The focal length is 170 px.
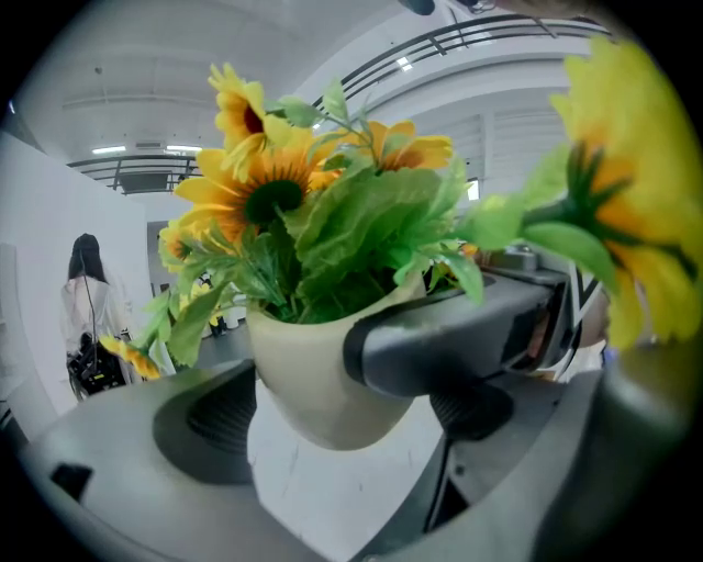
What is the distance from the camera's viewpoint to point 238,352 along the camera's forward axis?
2792 millimetres

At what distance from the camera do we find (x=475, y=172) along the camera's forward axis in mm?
2141

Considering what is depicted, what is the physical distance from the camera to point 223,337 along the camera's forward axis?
3.239 meters

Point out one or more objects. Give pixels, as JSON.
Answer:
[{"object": "pot", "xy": [320, 374]}]
